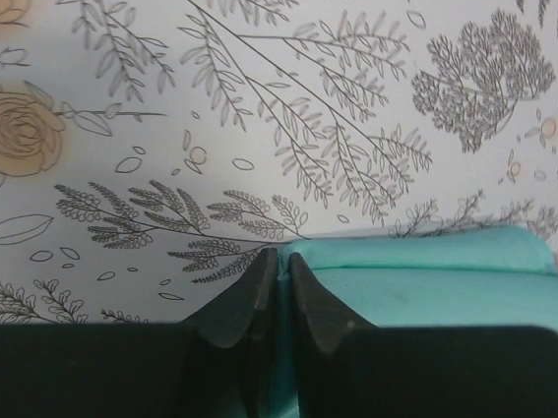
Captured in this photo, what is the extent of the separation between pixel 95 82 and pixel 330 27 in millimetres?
84

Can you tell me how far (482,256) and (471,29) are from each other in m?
0.096

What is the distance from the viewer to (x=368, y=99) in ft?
0.496

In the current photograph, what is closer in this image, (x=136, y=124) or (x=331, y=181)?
(x=136, y=124)

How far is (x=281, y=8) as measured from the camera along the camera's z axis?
135 mm

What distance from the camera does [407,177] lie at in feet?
0.535

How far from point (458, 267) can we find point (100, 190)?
0.145 m

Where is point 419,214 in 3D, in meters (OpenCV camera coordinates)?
(0.062, 0.003, 0.169)

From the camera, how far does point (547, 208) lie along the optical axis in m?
0.190

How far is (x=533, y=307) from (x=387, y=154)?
0.300ft

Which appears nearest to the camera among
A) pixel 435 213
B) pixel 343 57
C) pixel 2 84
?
pixel 2 84

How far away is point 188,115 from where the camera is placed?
0.134m

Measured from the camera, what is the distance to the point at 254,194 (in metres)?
0.146

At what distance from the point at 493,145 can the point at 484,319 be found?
0.077m

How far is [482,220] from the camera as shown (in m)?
0.180

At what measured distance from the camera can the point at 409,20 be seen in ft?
0.491

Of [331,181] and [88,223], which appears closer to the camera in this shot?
[88,223]

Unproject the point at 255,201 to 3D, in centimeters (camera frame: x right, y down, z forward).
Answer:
(-0.9, -0.3, 14.6)

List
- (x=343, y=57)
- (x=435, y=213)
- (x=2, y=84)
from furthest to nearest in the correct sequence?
1. (x=435, y=213)
2. (x=343, y=57)
3. (x=2, y=84)

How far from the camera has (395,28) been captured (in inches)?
5.85

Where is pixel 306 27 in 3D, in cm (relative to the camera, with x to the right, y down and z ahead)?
(1.0, -6.6, 13.9)

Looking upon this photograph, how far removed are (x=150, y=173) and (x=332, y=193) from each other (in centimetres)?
6.9

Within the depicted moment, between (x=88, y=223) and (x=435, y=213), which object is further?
(x=435, y=213)
